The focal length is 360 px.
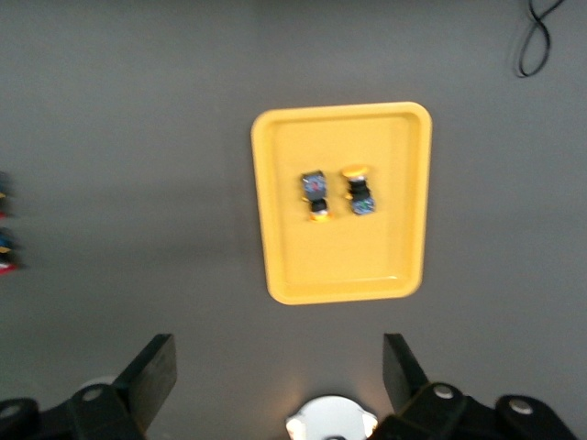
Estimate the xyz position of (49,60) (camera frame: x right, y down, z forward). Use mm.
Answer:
(-359, -233, 510)

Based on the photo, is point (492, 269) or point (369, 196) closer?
point (369, 196)

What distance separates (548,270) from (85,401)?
769 millimetres

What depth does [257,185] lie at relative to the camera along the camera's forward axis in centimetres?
58.5

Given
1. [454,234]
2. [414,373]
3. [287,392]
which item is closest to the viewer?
[414,373]

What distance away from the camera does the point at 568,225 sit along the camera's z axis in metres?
0.62

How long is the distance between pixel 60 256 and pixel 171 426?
1.462 ft

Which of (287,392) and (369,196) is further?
(287,392)

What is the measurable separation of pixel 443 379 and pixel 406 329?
16.1 cm

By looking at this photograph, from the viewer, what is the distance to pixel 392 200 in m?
0.60

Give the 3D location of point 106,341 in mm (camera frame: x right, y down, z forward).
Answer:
(-372, 237, 692)

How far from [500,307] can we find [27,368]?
950 millimetres

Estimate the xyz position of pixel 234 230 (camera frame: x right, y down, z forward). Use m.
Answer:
(-0.107, 0.016, 0.613)

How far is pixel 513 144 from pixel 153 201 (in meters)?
0.60

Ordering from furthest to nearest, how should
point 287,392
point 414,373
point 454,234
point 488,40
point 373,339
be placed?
point 287,392, point 373,339, point 454,234, point 488,40, point 414,373

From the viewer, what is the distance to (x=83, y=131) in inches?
21.55

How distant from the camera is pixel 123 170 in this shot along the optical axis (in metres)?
0.57

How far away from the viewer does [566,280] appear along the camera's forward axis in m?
0.66

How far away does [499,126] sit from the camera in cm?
55.9

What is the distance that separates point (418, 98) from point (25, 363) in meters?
0.89

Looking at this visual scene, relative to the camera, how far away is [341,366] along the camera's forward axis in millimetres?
727

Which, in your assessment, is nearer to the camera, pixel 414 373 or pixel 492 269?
pixel 414 373

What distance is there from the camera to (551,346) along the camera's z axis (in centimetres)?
72.0
